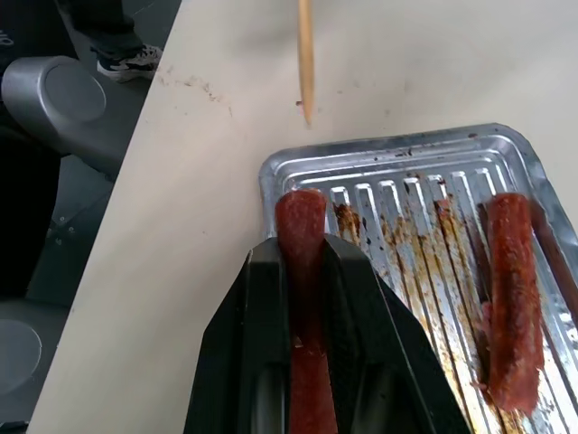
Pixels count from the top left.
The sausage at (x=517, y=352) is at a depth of 14.6 centimeters.
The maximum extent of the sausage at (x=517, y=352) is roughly 9.5 centimeters.
